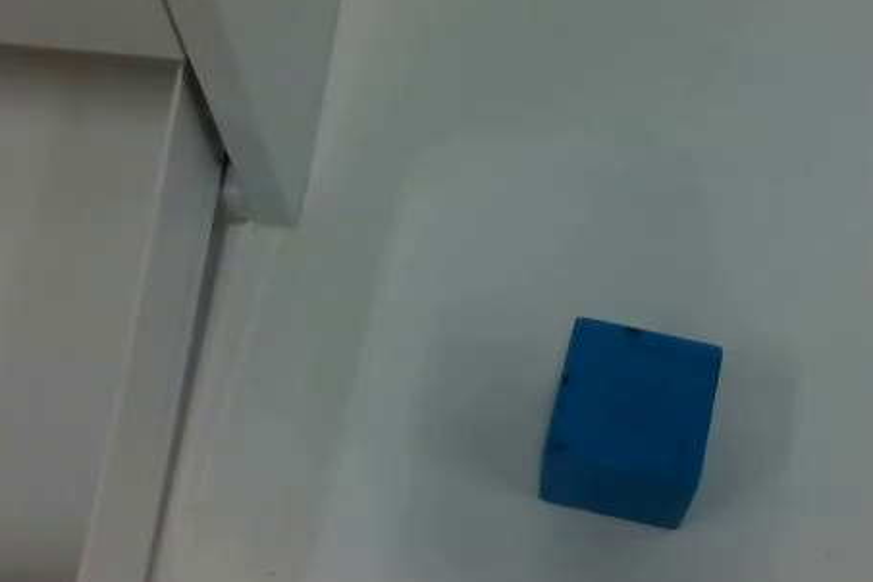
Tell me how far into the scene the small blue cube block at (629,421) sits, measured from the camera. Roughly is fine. Approximately 0.37 metres.
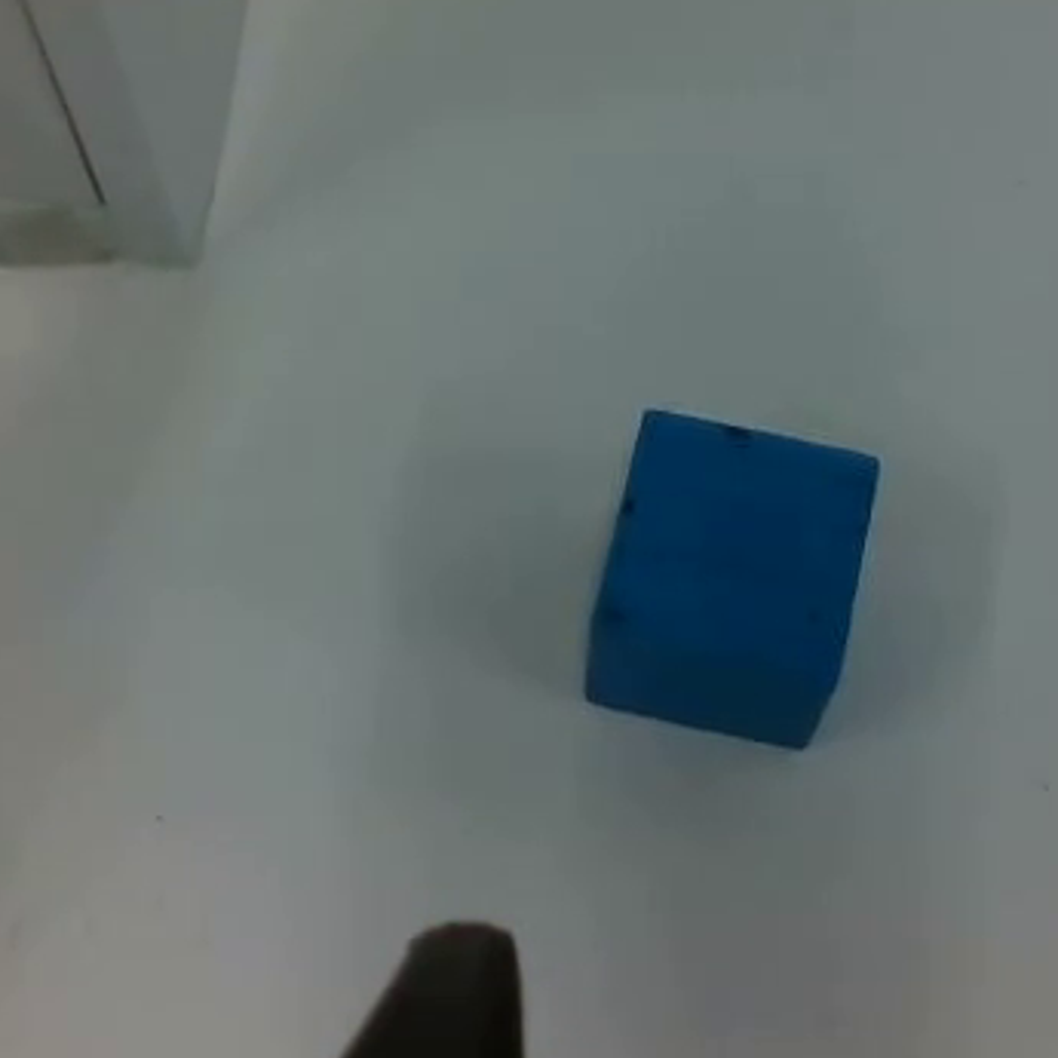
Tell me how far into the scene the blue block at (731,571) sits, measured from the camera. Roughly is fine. Approximately 0.37 metres.
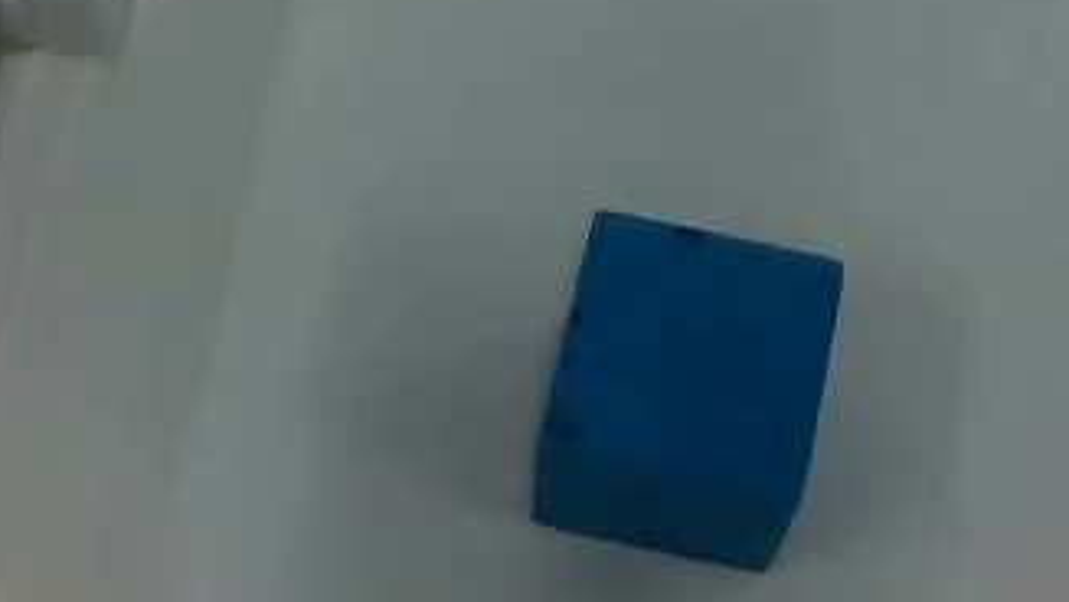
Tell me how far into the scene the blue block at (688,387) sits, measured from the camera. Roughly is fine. Approximately 0.37 metres.
